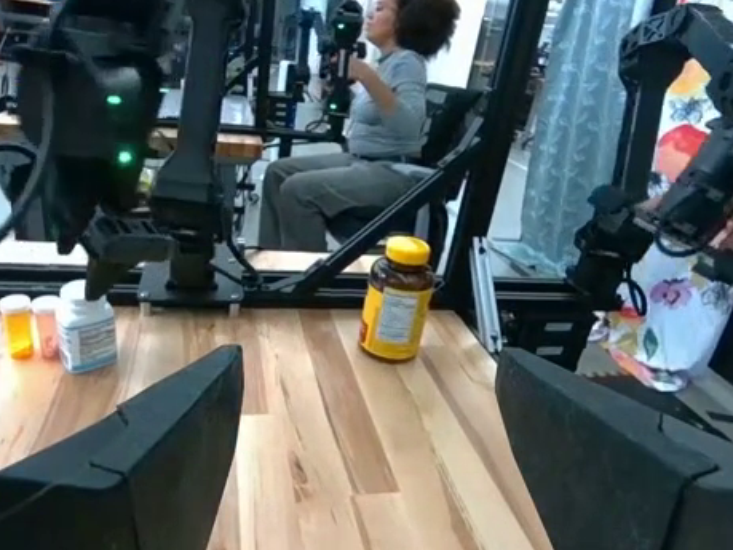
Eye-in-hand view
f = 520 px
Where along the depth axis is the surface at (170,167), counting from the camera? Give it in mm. 537 mm
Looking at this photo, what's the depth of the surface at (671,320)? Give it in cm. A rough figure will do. 235 cm
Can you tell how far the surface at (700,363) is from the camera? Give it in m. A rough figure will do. 2.28 m
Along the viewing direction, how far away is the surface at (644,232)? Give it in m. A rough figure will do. 0.75 m
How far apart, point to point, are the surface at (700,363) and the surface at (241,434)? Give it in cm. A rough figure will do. 239 cm
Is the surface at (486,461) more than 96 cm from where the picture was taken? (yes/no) No
